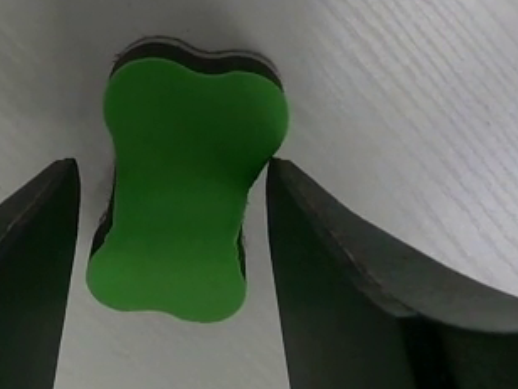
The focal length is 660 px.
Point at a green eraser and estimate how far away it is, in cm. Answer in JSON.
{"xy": [197, 122], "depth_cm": 14.3}
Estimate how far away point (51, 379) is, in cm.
12.4
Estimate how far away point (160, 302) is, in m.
0.163
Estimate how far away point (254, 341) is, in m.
0.197
